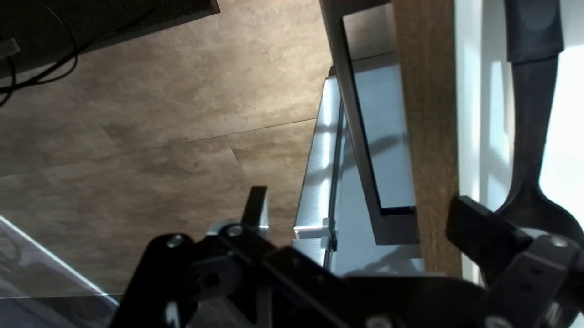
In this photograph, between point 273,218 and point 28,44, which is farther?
point 273,218

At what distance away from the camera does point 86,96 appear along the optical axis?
1157 millimetres

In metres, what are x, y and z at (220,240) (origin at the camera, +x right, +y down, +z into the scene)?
(-0.025, 0.025, 0.112)

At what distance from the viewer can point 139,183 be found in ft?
4.555

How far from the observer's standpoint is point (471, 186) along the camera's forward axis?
0.163 meters

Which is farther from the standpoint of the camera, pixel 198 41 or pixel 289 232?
pixel 289 232

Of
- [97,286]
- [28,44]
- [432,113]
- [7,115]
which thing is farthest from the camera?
[97,286]

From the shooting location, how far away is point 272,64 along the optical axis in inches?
38.74

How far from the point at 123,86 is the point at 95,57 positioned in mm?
114

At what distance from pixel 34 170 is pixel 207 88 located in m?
0.952

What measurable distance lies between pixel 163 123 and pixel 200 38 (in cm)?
35.7

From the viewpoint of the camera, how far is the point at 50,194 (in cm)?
152.0

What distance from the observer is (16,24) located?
3.308 ft

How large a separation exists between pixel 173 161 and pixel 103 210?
531mm

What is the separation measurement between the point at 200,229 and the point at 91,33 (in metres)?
0.879

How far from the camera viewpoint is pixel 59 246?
70.09 inches

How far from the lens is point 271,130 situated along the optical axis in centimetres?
112.6

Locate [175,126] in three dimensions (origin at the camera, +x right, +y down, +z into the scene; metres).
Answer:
(-0.418, -0.138, 1.178)

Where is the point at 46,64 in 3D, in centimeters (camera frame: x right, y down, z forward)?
(-80.1, -32.6, 108.3)

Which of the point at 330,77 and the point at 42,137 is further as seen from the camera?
the point at 42,137

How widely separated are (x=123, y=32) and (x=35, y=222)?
1.249m

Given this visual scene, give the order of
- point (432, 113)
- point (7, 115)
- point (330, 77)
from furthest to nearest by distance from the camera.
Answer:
point (7, 115)
point (330, 77)
point (432, 113)

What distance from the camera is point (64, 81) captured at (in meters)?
1.134
